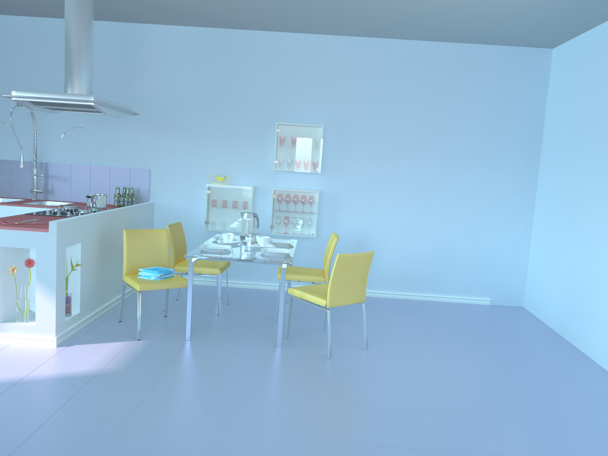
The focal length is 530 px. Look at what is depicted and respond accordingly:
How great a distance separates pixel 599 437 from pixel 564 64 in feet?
10.9

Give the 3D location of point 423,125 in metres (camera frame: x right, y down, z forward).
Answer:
(1.15, -0.99, 5.07)

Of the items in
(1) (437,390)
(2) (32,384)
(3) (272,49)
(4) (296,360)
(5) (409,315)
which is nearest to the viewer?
(2) (32,384)

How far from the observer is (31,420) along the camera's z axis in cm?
242

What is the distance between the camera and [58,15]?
4923mm

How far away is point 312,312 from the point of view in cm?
454

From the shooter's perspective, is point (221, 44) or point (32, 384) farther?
point (221, 44)

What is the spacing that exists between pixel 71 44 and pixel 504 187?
4.01 m

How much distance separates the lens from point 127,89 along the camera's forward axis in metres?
5.10

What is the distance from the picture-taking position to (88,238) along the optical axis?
3.75 m

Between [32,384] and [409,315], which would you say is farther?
[409,315]

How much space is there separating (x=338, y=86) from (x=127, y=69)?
6.69 ft

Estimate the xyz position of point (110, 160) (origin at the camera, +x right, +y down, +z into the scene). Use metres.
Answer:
(-1.91, -0.67, 5.18)

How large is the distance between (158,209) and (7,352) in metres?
2.26

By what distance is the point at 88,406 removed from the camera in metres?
2.59

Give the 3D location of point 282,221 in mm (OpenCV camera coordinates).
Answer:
(-202, -60, 5051)

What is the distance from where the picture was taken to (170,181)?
519cm

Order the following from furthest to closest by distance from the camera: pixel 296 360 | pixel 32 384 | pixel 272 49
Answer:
1. pixel 272 49
2. pixel 296 360
3. pixel 32 384

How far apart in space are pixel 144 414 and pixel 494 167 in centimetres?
395

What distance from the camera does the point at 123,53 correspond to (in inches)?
199

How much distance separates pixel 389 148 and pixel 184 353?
283cm

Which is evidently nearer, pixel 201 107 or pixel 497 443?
pixel 497 443

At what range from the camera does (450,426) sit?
2.63 m
